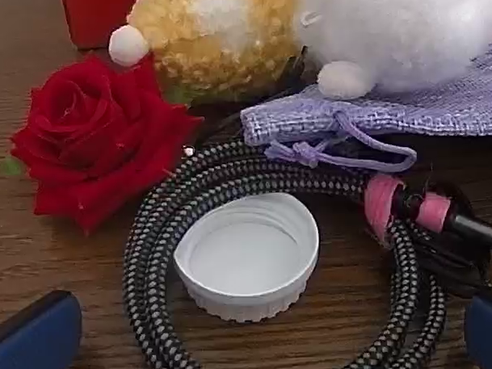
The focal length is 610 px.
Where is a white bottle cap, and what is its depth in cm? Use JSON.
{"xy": [247, 253], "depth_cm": 16.6}
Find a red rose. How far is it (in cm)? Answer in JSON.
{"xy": [98, 140], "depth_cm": 17.8}
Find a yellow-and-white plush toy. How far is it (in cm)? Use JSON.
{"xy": [336, 19], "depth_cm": 16.8}
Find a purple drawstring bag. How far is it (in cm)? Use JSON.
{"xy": [489, 84], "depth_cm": 17.0}
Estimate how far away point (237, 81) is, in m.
0.21
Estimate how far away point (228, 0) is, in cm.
19.9
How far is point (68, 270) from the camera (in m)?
0.18
